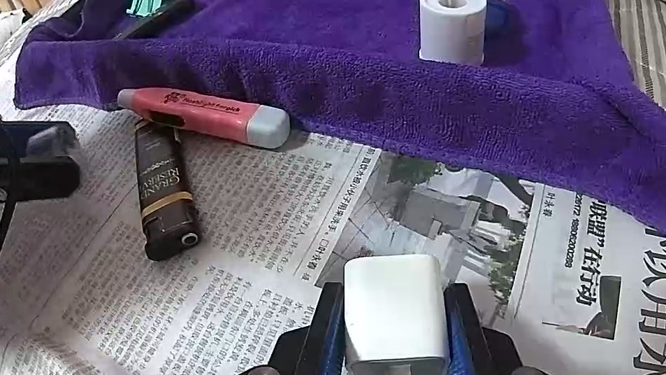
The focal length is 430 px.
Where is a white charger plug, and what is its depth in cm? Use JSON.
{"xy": [395, 327], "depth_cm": 10.0}
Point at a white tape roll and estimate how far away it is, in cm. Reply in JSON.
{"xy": [454, 12], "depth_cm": 16.4}
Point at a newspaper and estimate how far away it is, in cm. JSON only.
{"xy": [629, 315], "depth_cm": 11.8}
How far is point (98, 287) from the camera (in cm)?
13.3
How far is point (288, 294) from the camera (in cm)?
13.2
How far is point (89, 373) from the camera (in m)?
0.110
